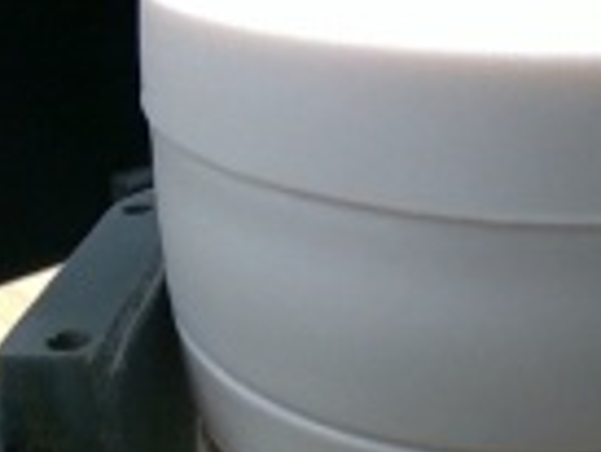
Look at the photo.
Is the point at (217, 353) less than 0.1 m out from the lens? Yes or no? yes
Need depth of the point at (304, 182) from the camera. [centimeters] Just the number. 6.5
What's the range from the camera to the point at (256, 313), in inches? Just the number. 2.9
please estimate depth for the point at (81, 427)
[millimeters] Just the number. 78
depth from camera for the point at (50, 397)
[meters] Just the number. 0.078
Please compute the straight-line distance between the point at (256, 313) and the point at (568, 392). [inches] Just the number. 0.9
